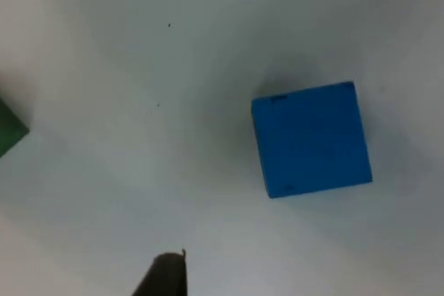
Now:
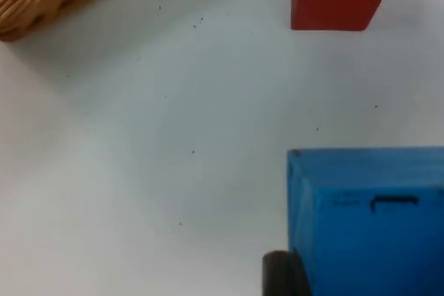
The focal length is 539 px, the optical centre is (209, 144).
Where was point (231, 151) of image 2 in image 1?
[210, 23]
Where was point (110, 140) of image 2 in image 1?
[76, 15]
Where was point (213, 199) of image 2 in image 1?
[192, 77]
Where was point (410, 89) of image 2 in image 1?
out of view
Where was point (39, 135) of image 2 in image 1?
out of view
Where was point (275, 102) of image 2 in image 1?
out of view
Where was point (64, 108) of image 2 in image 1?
out of view
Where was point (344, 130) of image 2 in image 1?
out of view
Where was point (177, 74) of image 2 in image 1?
out of view
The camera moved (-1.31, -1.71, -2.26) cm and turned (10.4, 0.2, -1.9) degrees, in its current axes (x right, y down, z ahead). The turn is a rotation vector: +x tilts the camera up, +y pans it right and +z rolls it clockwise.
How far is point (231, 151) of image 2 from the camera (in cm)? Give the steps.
In image 1: (210, 23)
Lens distortion: small
With the camera's turn undone = (210, 23) rotated by (-10.4, -0.2, 1.9) degrees = (210, 123)
Parallax in y = 123 − 151 = -28 px
Pixels from centre = 123 − 144 = -21 px
Depth = (focal length × move down − pixels from centre × move ahead) ÷ parallax = (539 × (-1.71) − (-21) × (-2.26)) ÷ (-28) = (-921.69 − 47.46) ÷ (-28) = -969.15 ÷ (-28) = 34.6 cm
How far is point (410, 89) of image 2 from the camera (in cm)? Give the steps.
In image 1: out of view, so can't triangulate
Depth ≈ 34.8 cm
